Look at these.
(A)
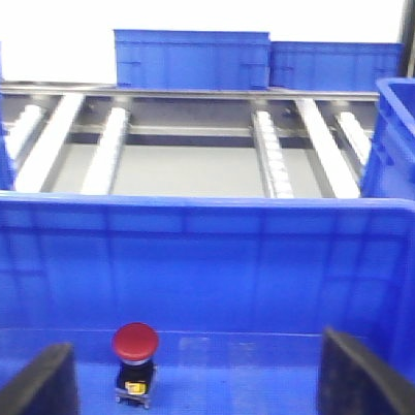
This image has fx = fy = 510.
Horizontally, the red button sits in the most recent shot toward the left.
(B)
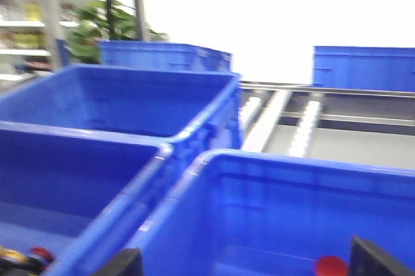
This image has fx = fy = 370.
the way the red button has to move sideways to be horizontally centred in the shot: left.
